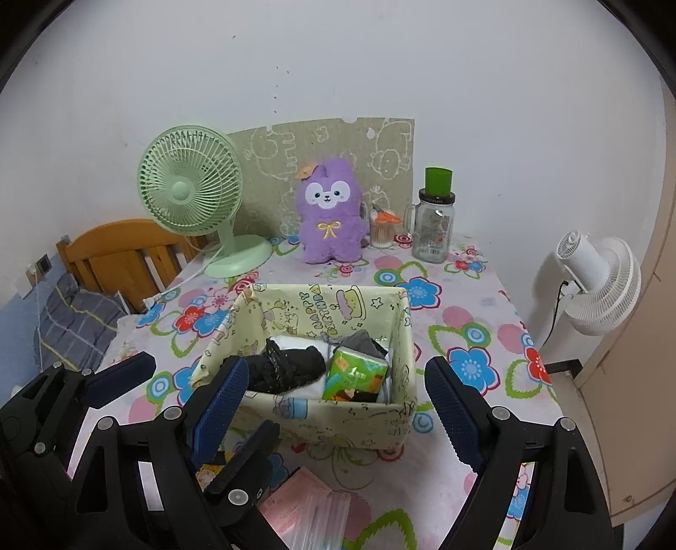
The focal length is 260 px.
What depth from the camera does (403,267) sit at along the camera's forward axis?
49.4cm

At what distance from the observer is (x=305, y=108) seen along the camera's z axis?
459mm

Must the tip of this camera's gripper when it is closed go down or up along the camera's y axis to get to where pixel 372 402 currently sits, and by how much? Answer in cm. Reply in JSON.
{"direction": "down", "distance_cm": 7.0}

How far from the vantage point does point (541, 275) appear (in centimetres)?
62.8

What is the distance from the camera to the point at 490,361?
0.30 metres

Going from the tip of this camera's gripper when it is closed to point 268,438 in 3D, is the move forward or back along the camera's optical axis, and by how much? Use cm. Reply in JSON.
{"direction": "back", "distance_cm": 3.1}

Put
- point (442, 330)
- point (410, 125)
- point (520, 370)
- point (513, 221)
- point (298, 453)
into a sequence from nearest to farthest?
point (298, 453) → point (520, 370) → point (442, 330) → point (410, 125) → point (513, 221)

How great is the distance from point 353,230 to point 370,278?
0.10 m

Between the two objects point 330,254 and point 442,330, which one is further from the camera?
point 330,254

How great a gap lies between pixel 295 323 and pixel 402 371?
0.16 metres

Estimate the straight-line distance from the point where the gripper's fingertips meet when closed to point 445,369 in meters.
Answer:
0.05

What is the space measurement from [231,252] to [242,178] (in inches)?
7.96

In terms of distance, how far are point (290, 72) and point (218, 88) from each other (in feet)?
0.58

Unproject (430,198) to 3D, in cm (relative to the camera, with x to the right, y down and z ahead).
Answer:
(17.0, -16.4, 42.7)

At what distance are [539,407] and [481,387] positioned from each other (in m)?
0.09

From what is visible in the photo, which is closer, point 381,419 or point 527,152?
point 381,419

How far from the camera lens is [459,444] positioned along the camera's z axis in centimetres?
7.2

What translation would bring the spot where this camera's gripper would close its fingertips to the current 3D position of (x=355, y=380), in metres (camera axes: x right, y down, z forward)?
(0.017, 0.049, 0.105)

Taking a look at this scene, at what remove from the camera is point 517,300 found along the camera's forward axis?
693 millimetres

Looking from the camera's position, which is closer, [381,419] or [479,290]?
[381,419]

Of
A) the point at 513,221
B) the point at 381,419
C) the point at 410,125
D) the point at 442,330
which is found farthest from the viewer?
the point at 513,221

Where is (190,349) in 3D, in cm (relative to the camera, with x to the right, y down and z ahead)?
(-22.7, 9.4, 35.5)

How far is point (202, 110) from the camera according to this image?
0.45 meters

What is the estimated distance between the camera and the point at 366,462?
219 mm

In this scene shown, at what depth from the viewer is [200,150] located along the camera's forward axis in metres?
0.33

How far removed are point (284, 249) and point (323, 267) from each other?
0.13m

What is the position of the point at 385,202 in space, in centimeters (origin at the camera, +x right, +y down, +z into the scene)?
(11.5, -20.3, 57.4)
